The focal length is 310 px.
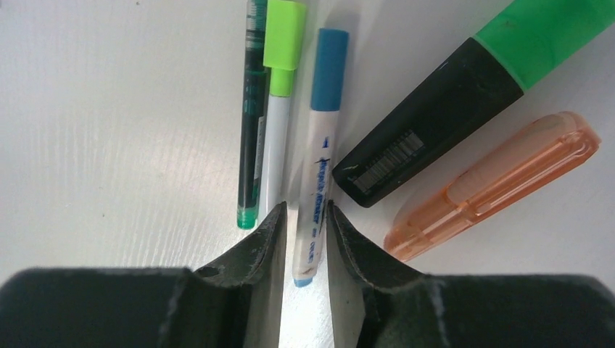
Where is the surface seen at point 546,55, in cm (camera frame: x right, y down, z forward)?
(7.5, -3.8, 9.8)

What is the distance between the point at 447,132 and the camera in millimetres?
114

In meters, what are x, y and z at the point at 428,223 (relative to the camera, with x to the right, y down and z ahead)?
(0.048, 0.020, 0.125)

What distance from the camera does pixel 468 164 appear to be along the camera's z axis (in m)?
0.129

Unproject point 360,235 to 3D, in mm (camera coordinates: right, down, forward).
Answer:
(16, 20, 101)

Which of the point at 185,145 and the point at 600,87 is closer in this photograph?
the point at 600,87

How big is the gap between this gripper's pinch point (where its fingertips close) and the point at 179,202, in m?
0.072

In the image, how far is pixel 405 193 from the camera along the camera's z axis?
140 mm

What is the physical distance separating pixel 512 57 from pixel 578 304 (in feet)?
0.302

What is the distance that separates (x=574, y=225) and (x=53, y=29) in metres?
0.251

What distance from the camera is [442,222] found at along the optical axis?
121 millimetres

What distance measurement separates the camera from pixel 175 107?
0.149 meters

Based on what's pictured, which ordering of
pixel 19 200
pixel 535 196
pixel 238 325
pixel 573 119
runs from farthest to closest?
pixel 19 200 > pixel 535 196 > pixel 573 119 > pixel 238 325

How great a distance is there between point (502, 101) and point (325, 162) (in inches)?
2.69

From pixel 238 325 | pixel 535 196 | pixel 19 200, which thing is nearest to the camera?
pixel 238 325

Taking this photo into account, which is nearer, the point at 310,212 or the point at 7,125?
the point at 310,212

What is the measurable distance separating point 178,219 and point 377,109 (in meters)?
0.123

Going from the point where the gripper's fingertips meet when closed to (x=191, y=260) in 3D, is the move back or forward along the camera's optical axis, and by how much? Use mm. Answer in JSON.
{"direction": "forward", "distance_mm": 35}

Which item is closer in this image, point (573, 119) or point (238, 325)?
point (238, 325)

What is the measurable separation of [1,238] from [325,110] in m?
0.246

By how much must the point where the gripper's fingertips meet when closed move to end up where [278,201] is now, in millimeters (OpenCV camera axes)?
(-14, -4, 1)

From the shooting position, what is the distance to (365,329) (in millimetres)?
60

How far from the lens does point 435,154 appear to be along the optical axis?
0.119 m

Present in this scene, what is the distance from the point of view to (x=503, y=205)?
0.110 m

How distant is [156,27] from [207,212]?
9.2 cm

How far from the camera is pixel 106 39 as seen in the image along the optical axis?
143 millimetres

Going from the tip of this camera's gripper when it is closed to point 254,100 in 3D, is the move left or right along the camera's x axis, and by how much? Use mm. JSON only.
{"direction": "left", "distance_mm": 22}
